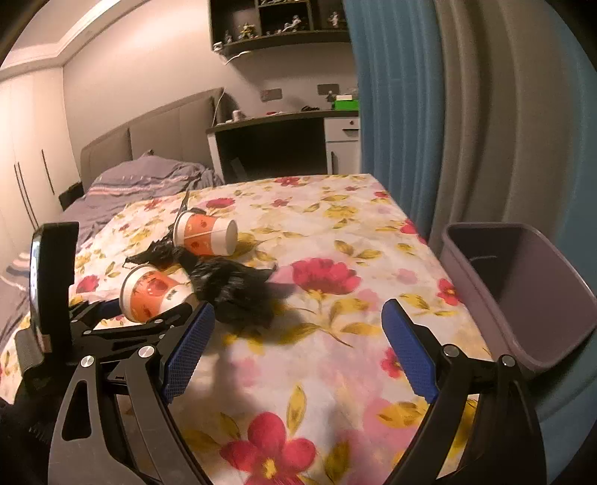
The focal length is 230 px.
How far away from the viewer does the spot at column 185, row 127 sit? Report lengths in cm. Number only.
146.3
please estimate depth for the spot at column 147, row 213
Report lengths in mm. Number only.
552
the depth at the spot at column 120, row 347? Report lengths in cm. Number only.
10.5
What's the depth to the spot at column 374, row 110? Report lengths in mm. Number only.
884
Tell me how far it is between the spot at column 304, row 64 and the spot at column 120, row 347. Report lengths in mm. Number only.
2008
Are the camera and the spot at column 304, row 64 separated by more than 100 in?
No.
